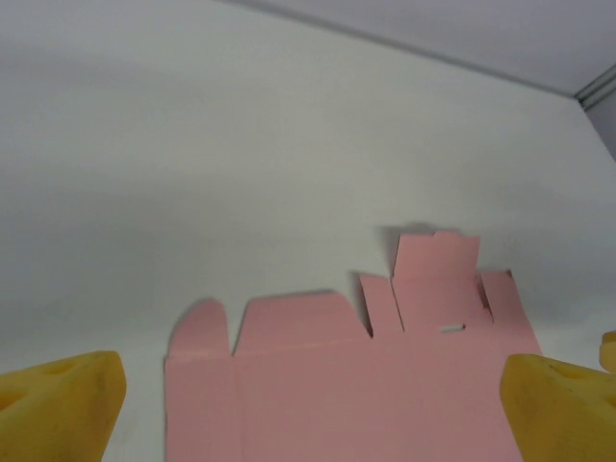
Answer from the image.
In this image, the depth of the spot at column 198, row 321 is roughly 23.7 centimetres.
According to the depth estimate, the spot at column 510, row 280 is 37.6 centimetres from the camera.
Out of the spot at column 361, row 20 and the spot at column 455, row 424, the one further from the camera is the spot at column 361, row 20.
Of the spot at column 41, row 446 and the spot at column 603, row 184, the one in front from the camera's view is the spot at column 41, row 446.
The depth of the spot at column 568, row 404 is 6.9 centimetres.
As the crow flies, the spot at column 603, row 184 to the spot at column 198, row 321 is 61.7 centimetres.
